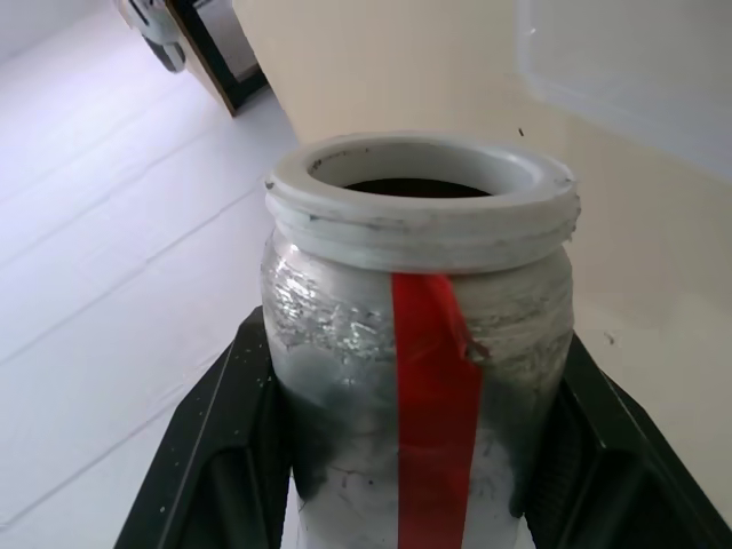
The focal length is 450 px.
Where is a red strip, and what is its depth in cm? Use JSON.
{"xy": [443, 498], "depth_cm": 6.4}
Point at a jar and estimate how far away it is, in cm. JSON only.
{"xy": [339, 243], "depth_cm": 5.5}
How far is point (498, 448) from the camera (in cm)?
6.1
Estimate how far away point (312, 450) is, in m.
0.066
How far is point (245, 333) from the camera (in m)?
0.075
